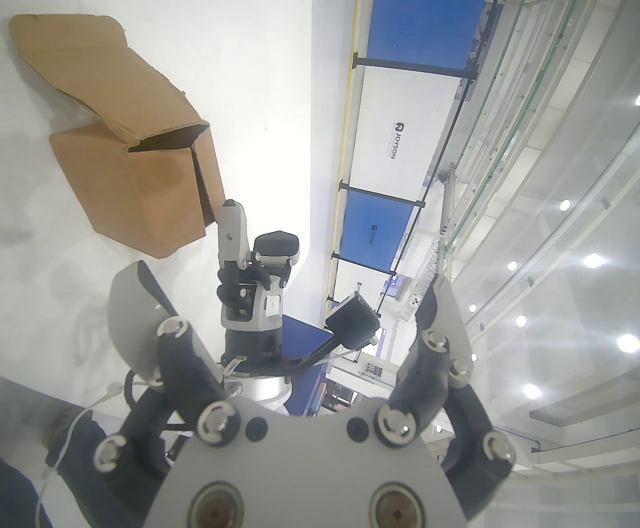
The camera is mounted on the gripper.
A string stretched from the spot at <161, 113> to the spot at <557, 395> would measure 695.5 cm.
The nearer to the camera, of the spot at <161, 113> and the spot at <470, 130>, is the spot at <161, 113>.
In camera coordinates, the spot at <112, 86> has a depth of 13.7 cm.
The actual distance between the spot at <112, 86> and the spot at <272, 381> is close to 24.8 cm.
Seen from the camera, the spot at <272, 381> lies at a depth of 21.6 cm.
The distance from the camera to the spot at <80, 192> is 17.2 cm.
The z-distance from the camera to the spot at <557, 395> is 426.0 cm.
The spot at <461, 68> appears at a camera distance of 208.5 cm.
